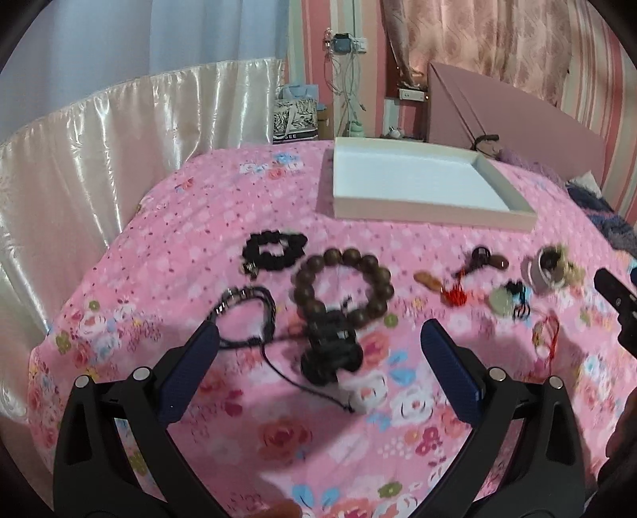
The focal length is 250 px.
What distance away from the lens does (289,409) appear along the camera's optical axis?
15.3cm

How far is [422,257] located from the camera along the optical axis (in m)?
0.26

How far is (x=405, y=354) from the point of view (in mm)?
180

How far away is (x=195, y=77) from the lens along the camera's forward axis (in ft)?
1.28

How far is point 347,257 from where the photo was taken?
250 mm

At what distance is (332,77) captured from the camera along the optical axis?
1091 mm

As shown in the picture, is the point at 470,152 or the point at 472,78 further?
the point at 472,78

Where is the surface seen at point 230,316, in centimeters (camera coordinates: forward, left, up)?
(21.3, 8.1, -5.7)

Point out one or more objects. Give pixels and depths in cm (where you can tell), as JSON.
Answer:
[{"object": "pink floral bedspread", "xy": [167, 247], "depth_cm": 25.9}, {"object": "black beaded bracelet", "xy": [275, 249]}, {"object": "shallow white tray", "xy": [434, 217], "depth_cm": 29.5}, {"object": "brown wooden bead bracelet", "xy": [342, 285]}]

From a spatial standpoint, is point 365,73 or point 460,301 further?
point 365,73

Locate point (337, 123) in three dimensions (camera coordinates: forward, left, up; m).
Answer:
(1.272, -0.109, 0.751)

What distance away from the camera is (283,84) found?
3.686ft

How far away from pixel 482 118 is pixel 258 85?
3.968ft

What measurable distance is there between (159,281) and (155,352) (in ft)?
0.29

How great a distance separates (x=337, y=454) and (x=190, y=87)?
0.65 meters

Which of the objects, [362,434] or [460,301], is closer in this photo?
[362,434]

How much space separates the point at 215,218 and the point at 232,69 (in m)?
0.53

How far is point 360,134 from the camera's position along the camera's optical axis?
1243 mm
